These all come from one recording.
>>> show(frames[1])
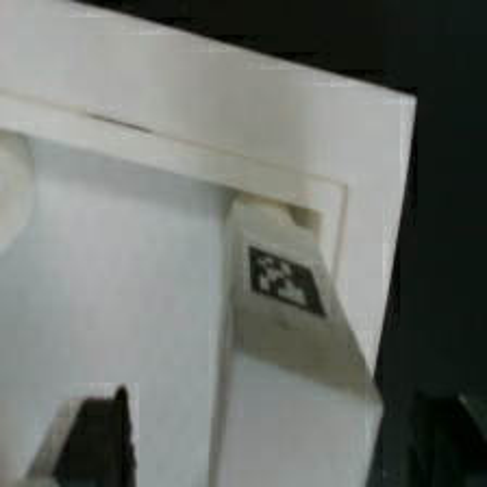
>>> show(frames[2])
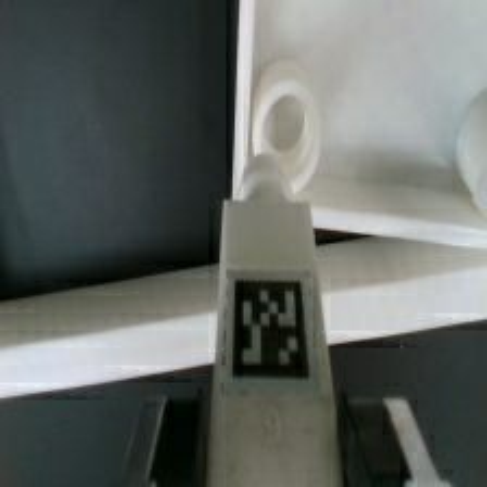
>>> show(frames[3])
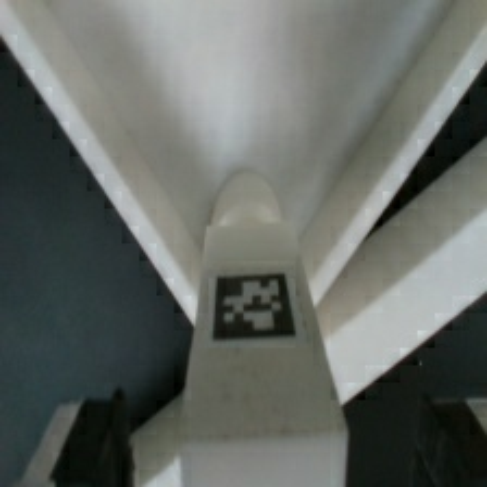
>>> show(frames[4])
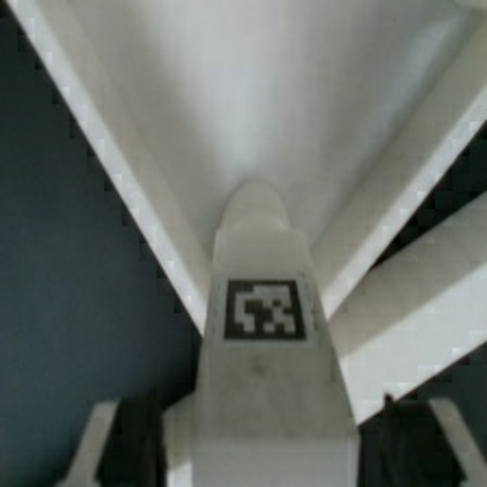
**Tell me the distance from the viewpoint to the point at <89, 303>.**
6 in

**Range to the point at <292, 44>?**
6 in

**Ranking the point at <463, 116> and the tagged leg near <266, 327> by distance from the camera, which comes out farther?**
the point at <463, 116>

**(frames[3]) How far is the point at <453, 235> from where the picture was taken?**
5 in

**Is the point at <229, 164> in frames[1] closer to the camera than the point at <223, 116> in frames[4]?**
yes

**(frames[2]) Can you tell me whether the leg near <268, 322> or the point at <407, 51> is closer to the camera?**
the leg near <268, 322>

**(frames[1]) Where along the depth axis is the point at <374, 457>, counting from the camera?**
7 in

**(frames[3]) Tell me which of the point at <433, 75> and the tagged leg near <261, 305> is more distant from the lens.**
the point at <433, 75>

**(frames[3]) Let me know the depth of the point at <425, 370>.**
7 in

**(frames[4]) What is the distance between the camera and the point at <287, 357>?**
3 in

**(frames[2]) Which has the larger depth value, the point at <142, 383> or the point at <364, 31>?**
the point at <142, 383>

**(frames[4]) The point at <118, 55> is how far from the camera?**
5 in

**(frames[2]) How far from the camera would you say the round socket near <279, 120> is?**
7 in

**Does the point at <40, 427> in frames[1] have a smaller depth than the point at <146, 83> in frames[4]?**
no

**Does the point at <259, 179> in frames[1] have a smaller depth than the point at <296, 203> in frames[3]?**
yes

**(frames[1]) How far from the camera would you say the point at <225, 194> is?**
6 in

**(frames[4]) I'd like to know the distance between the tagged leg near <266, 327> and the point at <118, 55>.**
4 in

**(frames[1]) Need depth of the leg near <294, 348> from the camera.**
3 in

